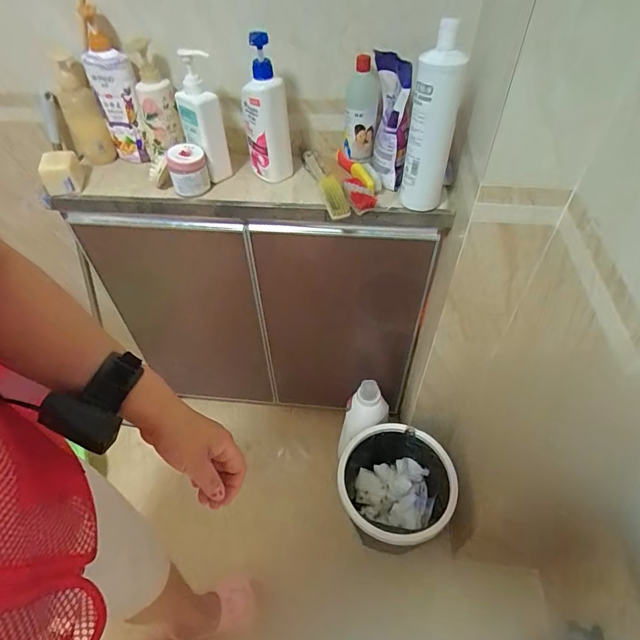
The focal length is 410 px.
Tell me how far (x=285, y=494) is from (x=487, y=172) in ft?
3.491

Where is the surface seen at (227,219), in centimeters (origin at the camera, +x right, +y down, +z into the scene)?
(-18.4, -20.1, 82.4)

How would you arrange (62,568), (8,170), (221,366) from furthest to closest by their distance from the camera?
1. (221,366)
2. (8,170)
3. (62,568)

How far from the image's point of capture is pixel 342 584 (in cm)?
112.9

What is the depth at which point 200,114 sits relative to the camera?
73.5 centimetres

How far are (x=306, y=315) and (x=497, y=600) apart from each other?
0.895m

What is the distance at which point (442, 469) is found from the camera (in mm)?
1007

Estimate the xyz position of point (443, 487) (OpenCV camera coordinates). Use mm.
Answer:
(304, 412, 1016)

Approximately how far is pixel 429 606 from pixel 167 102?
1329 mm

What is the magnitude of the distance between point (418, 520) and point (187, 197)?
93.2 centimetres

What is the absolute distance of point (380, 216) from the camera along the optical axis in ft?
2.549

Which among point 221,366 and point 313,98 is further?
point 221,366

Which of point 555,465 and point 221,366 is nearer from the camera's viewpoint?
point 555,465

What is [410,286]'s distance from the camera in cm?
110.3

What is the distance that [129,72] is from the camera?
786 millimetres

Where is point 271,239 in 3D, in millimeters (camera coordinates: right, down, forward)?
(-135, -226, 1159)

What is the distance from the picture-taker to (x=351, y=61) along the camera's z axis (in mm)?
711

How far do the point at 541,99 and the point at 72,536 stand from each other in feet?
2.478

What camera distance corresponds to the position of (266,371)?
4.025ft

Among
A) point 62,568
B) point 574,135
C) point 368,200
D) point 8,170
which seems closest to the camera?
point 62,568

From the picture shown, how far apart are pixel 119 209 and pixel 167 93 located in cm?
24.2

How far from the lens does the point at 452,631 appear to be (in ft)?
3.330

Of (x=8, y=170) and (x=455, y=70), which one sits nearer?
(x=455, y=70)
